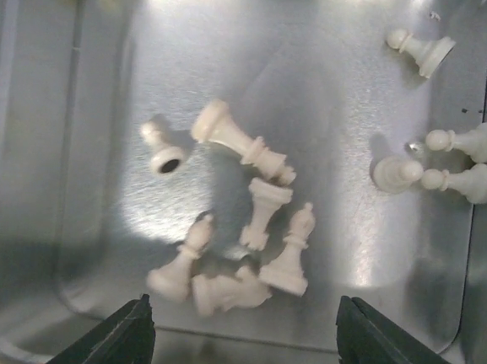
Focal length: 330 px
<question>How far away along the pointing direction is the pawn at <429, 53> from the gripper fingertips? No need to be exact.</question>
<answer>3 inches</answer>
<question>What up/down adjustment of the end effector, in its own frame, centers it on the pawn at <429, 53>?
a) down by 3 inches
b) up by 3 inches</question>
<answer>b) up by 3 inches</answer>
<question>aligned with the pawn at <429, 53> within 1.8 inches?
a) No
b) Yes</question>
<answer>a) No</answer>
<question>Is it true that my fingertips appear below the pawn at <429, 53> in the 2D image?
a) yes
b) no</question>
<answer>a) yes</answer>
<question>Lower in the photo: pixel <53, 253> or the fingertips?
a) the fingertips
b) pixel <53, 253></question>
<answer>a) the fingertips</answer>
